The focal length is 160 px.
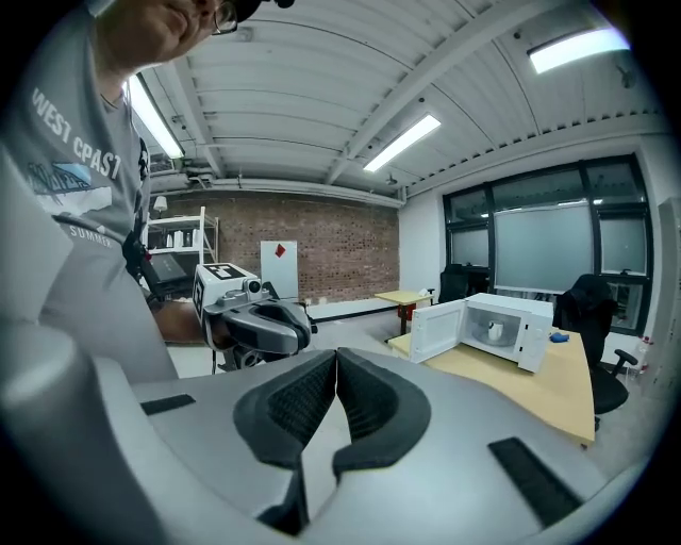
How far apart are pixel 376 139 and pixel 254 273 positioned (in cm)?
291.1

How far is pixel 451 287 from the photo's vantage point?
2527 millimetres

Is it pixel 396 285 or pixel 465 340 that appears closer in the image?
pixel 465 340

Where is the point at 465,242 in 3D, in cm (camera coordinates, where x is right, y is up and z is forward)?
(251.2, 55.9, 268.7)

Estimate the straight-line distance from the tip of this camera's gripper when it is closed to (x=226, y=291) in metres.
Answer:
0.15

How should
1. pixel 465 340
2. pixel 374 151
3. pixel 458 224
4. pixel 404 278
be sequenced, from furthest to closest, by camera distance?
1. pixel 404 278
2. pixel 458 224
3. pixel 374 151
4. pixel 465 340

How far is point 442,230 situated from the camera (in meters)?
2.96

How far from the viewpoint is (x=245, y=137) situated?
1.62 meters

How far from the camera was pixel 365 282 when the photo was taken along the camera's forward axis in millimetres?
3620

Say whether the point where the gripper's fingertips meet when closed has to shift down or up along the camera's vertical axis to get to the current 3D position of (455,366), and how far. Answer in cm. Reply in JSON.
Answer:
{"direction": "down", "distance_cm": 38.5}

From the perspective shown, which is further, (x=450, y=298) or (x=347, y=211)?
(x=347, y=211)

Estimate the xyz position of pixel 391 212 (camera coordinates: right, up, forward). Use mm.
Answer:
(1309, 1455, 3801)

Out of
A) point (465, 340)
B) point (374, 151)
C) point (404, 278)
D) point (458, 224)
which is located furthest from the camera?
point (404, 278)

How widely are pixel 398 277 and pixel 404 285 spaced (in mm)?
281

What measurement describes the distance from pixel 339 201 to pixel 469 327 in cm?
318.6

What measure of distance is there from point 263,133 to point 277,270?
1930 mm

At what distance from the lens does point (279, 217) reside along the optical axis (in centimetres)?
282.9

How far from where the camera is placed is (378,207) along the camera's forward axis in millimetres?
3647

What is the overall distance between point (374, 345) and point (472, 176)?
10.748 feet

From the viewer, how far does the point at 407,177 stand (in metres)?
2.93

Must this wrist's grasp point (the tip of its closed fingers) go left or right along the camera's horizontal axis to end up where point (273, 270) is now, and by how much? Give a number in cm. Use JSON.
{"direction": "left", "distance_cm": 94.1}

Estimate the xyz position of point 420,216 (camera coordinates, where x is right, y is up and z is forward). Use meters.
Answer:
(1.840, 1.206, 3.285)

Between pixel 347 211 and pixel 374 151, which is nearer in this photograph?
pixel 374 151

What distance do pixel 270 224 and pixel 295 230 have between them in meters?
0.47

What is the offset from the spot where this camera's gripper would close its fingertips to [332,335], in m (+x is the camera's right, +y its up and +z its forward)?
(-0.099, -1.052, 2.489)

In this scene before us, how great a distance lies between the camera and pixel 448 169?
7.864ft

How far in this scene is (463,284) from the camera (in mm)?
2346
